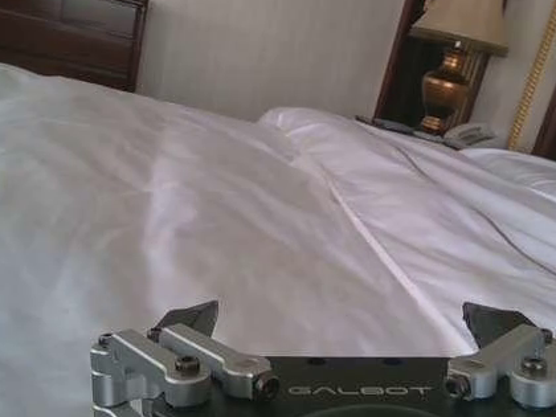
Of the spot at (293, 20) and the spot at (76, 150), which one is farther from the camera? Use a full sentence. Of the spot at (76, 150) and the spot at (293, 20), the one farther from the camera is the spot at (293, 20).
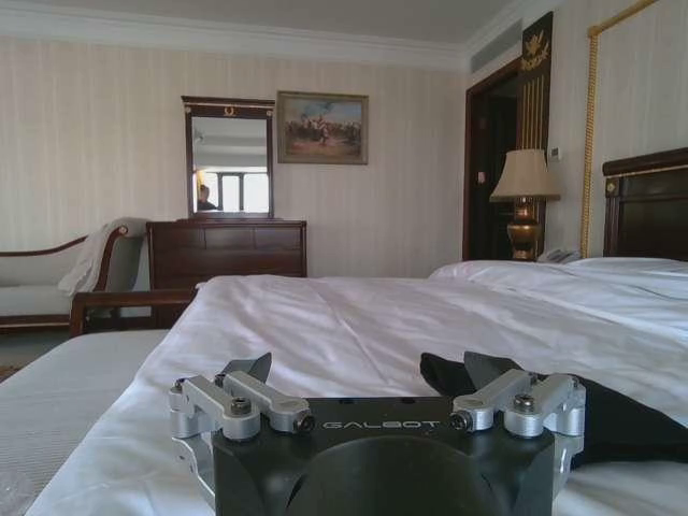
Of the spot at (120, 182) and the spot at (370, 326), which one is farther from the camera? Use a full sentence. Of the spot at (370, 326) and the spot at (120, 182), the one farther from the camera is the spot at (120, 182).
